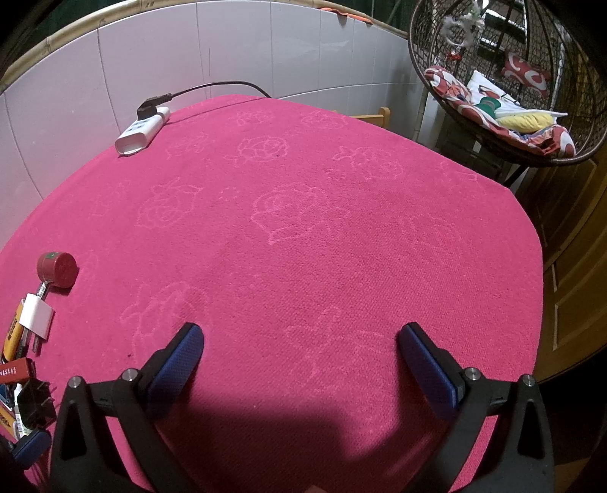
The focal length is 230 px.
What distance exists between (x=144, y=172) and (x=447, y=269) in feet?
1.00

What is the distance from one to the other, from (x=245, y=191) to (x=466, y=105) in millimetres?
862

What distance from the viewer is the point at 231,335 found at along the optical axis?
0.11 metres

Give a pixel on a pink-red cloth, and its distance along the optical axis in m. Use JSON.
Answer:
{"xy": [303, 247], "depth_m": 0.146}

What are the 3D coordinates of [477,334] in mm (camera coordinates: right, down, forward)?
(108, 48, 106)

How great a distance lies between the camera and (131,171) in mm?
216

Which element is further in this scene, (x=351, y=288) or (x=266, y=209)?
(x=266, y=209)

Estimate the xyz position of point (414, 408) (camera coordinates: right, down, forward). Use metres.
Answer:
(0.056, 0.075, 0.087)

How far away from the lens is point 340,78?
2.098ft

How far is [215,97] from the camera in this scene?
1.246ft

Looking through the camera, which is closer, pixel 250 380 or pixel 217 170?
pixel 250 380

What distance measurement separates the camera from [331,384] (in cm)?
9.8

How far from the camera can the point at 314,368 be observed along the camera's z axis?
102 millimetres

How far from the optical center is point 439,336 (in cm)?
10.8

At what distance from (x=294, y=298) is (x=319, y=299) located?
14mm

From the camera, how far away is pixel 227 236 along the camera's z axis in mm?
152

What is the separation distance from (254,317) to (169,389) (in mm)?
59
